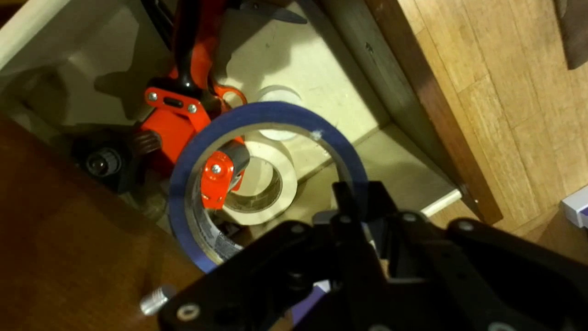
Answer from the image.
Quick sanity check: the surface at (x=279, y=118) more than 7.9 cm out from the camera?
Yes
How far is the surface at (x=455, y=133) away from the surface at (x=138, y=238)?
About 22.5 cm
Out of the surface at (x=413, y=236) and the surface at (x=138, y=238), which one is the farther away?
The surface at (x=138, y=238)
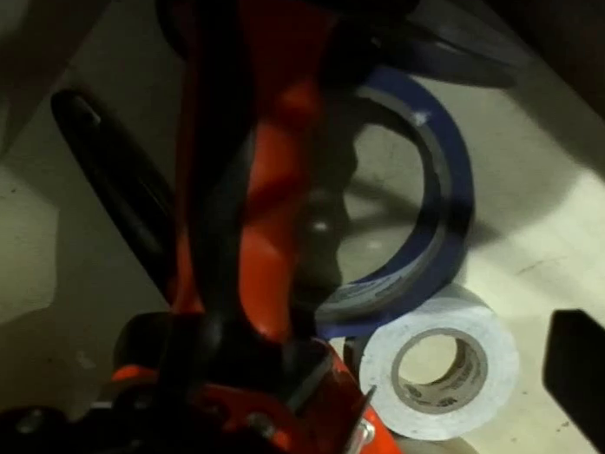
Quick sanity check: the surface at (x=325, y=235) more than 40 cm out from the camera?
No
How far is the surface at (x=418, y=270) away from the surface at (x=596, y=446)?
About 9.5 cm
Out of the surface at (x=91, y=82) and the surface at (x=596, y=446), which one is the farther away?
The surface at (x=91, y=82)
